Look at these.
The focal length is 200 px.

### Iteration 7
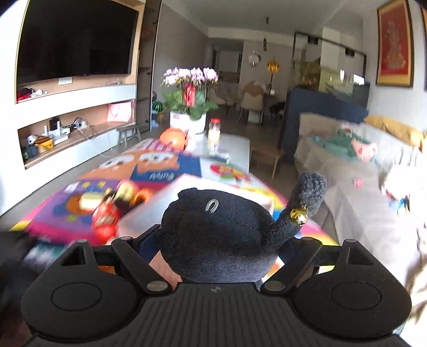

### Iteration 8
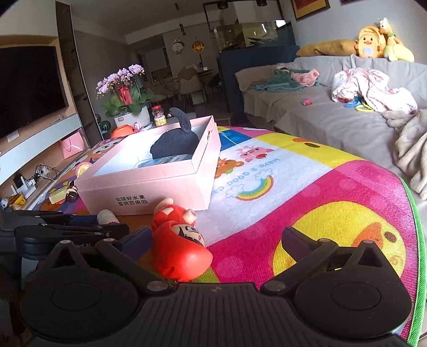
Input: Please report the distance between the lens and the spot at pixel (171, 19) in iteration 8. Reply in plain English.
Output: It's about 3.97 m away.
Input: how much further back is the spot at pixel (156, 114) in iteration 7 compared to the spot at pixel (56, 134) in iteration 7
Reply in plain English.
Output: Depth difference is 1.54 m.
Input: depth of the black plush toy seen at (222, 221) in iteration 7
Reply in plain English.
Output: Its depth is about 0.10 m.
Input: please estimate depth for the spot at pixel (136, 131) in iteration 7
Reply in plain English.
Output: About 2.42 m from the camera.
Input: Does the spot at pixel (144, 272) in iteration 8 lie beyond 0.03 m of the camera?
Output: Yes.
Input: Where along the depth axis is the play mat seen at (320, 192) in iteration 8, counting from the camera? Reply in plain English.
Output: 0.20 m or so.
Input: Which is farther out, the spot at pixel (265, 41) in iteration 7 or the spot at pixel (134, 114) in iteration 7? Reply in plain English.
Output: The farther one is the spot at pixel (265, 41) in iteration 7.
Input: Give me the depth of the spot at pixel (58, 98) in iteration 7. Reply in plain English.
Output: About 1.24 m from the camera.
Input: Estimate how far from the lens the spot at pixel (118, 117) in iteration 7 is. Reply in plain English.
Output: Maybe 2.26 m.
